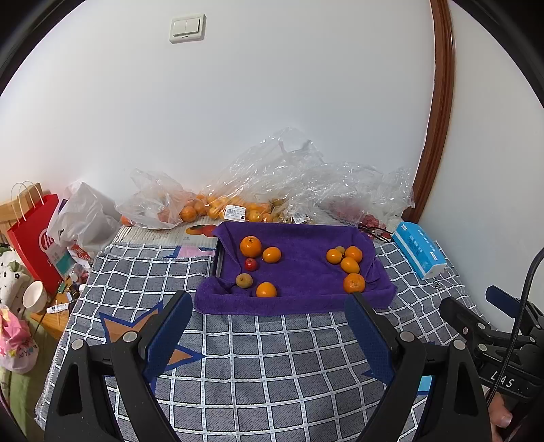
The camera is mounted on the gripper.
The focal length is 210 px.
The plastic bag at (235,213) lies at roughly 507 mm from the camera.
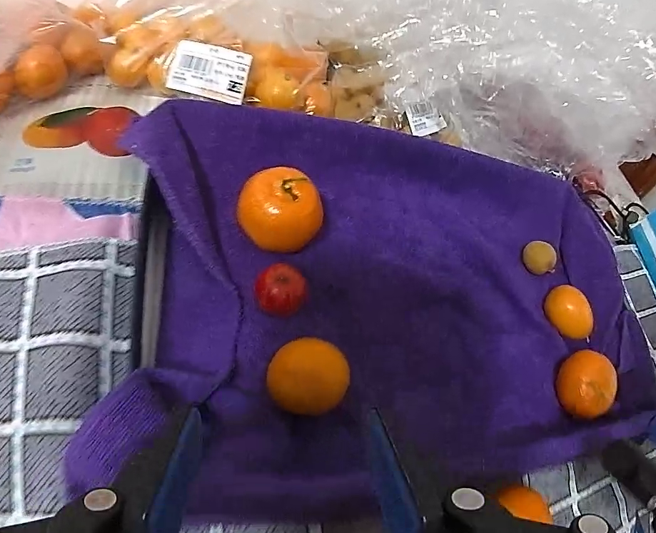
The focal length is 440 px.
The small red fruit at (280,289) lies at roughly 198 mm from the camera.
